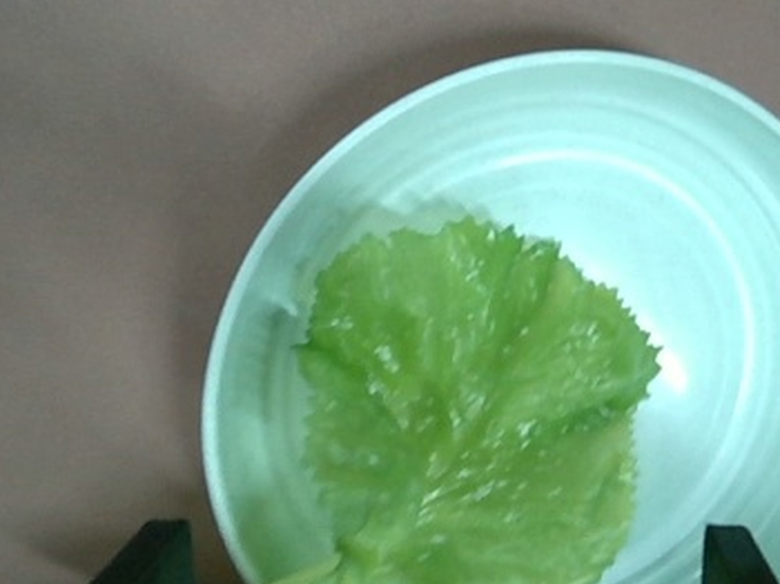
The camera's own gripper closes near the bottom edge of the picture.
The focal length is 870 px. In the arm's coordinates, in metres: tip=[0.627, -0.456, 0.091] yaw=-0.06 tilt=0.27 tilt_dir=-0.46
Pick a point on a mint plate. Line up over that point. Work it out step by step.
Mint plate: at (763, 306)
Where the gripper would land: (394, 423)
Offset right in the picture ≈ 0.117 m
Offset up in the picture ≈ 0.021 m
Picture right, in the arm's axes = (cos(yaw), sin(yaw)) = (cos(-0.06), sin(-0.06)) = (0.998, -0.060)
Picture up, in the arm's axes = (-sin(yaw), cos(yaw)) = (0.060, 0.998)
Move = offset right · picture right + offset up · picture up = 0.117 · (0.998, -0.060) + 0.021 · (0.060, 0.998) = (0.118, 0.014) m
New position = tip + move = (0.627, -0.456) + (0.118, 0.014) = (0.745, -0.442) m
Length of the move = √(0.118² + 0.014²) = 0.119 m
Lined up before moving (within 0.02 m)? 0.119 ≥ 0.02, so no
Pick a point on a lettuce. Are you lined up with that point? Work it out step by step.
Lettuce: at (462, 415)
Where the gripper would land: (394, 423)
Offset right in the picture ≈ 0.019 m
Offset up in the picture ≈ -0.001 m
Picture right, in the arm's axes = (cos(yaw), sin(yaw)) = (cos(-0.06), sin(-0.06)) = (0.998, -0.060)
Picture up, in the arm's axes = (-sin(yaw), cos(yaw)) = (0.060, 0.998)
Move = offset right · picture right + offset up · picture up = 0.019 · (0.998, -0.060) + (-0.001) · (0.060, 0.998) = (0.019, -0.002) m
New position = tip + move = (0.627, -0.456) + (0.019, -0.002) = (0.646, -0.458) m
Length of the move = √(0.019² + (-0.002)²) = 0.019 m
Lined up (within 0.02 m)? 0.019 < 0.02, so yes
